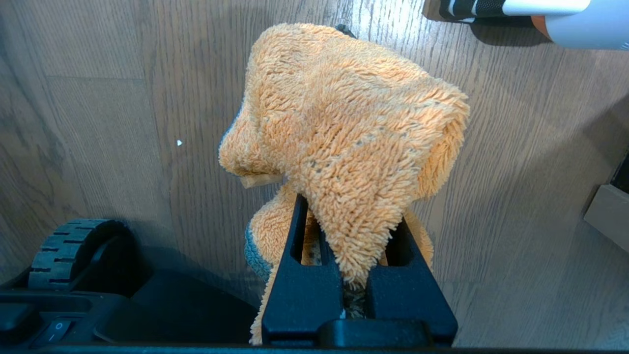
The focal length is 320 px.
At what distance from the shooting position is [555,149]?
0.42 m

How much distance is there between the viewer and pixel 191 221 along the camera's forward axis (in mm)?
477

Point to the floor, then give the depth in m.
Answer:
[99, 122], 0.417 m

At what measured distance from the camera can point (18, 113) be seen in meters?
0.41

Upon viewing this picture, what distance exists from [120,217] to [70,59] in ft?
0.74

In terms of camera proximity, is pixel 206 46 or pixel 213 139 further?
pixel 213 139

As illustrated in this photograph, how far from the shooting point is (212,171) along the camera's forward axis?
442 mm

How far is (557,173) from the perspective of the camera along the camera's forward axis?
43.3 centimetres

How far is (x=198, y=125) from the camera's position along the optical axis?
0.41m

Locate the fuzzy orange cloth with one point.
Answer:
(344, 122)

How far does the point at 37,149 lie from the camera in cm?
43.5

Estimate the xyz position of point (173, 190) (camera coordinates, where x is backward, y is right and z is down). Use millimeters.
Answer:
(-456, -203, 17)

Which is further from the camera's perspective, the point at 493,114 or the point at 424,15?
the point at 493,114

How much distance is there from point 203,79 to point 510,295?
0.59 metres

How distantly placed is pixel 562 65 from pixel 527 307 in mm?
404

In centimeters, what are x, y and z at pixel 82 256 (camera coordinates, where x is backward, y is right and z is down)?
(-38.4, -28.3, 9.5)

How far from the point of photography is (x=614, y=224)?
1.334ft

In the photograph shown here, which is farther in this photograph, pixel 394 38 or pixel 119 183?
pixel 119 183

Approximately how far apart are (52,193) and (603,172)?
2.607 feet
